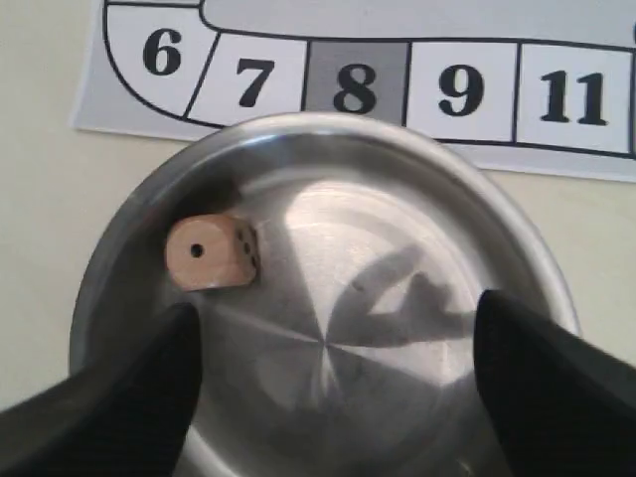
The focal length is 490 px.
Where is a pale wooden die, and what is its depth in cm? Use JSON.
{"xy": [211, 248], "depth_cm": 19.3}
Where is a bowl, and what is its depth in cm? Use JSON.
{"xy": [339, 358], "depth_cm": 21.0}
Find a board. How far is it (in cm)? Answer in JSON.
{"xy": [524, 84], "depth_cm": 21.3}
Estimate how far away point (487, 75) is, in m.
0.215
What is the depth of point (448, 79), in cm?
21.7
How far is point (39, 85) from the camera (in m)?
0.242
